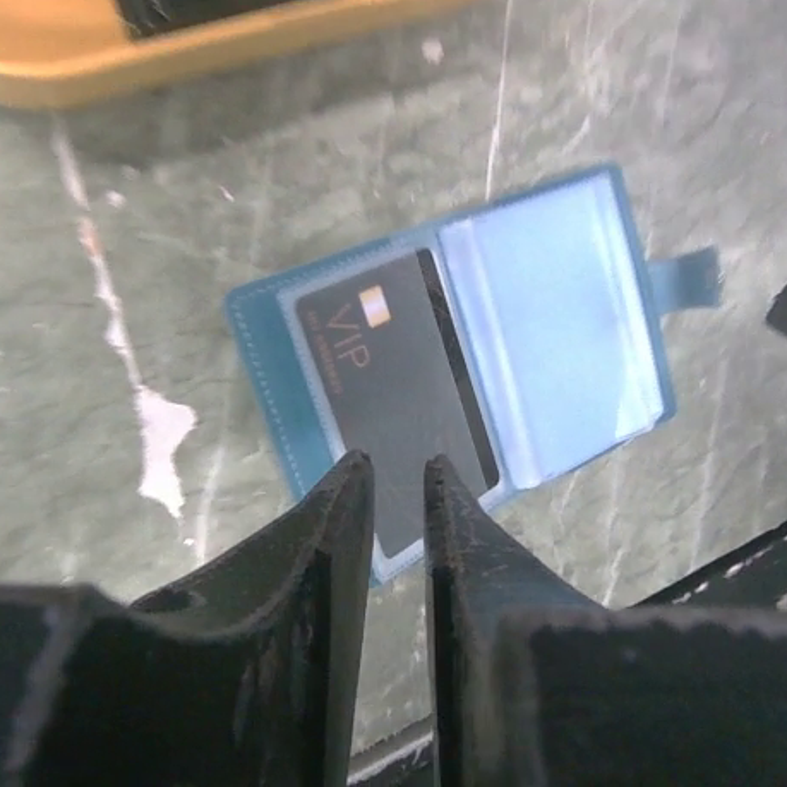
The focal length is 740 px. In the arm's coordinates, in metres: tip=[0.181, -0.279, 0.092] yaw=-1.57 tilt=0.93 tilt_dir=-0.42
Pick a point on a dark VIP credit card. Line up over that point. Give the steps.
Dark VIP credit card: at (378, 324)
Where the gripper would land: (284, 423)
Offset right in the picture ~ 0.029 m
Offset up in the picture ~ 0.028 m
Picture right, in the arm's axes = (cos(yaw), sin(yaw)) = (cos(-1.57), sin(-1.57)) = (0.001, -1.000)
Picture up, in the arm's axes = (-sin(yaw), cos(yaw)) = (1.000, 0.001)
Move = offset right * picture right + offset up * picture up = 0.029 * (0.001, -1.000) + 0.028 * (1.000, 0.001) = (0.028, -0.029) m
Goal = tip + move = (0.181, -0.279) + (0.028, -0.029) = (0.209, -0.308) m
Distance to move = sqrt(0.028**2 + (-0.029)**2) = 0.040 m
Lined up before moving (within 0.02 m)? 0.040 >= 0.02, so no
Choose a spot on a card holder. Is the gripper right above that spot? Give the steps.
Card holder: at (458, 342)
Where the gripper would land: (284, 423)
Offset right in the picture ~ 0.061 m
Offset up in the picture ~ 0.023 m
Picture right, in the arm's axes = (cos(yaw), sin(yaw)) = (cos(-1.57), sin(-1.57)) = (0.001, -1.000)
Picture up, in the arm's axes = (-sin(yaw), cos(yaw)) = (1.000, 0.001)
Move = offset right * picture right + offset up * picture up = 0.061 * (0.001, -1.000) + 0.023 * (1.000, 0.001) = (0.023, -0.061) m
Goal = tip + move = (0.181, -0.279) + (0.023, -0.061) = (0.204, -0.340) m
Distance to move = sqrt(0.023**2 + (-0.061)**2) = 0.065 m
Lined up (within 0.02 m)? 0.065 >= 0.02, so no
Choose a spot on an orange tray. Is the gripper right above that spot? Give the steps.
Orange tray: at (9, 28)
Where the gripper would land: (284, 423)
Offset right in the picture ~ -0.068 m
Offset up in the picture ~ 0.102 m
Picture right, in the arm's axes = (cos(yaw), sin(yaw)) = (cos(-1.57), sin(-1.57)) = (0.001, -1.000)
Picture up, in the arm's axes = (-sin(yaw), cos(yaw)) = (1.000, 0.001)
Move = offset right * picture right + offset up * picture up = -0.068 * (0.001, -1.000) + 0.102 * (1.000, 0.001) = (0.102, 0.068) m
Goal = tip + move = (0.181, -0.279) + (0.102, 0.068) = (0.283, -0.211) m
Distance to move = sqrt(0.102**2 + 0.068**2) = 0.123 m
Lined up (within 0.02 m)? 0.123 >= 0.02, so no
